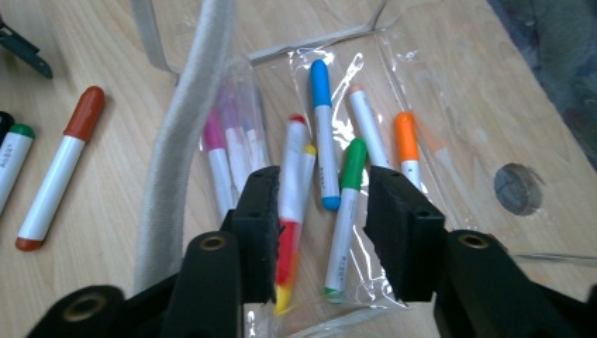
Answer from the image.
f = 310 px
camera-to-point at x=33, y=286 distance: 225 millimetres
the bag at x=451, y=141 → the point at x=378, y=296 length: 158 millimetres
estimated depth of the bag at x=451, y=141: 289 millimetres
closest between the point at x=430, y=221 and the point at x=73, y=107: the point at x=430, y=221
estimated depth of the point at x=378, y=296: 249 millimetres
dist the point at x=235, y=183 to the point at x=33, y=286: 166 millimetres
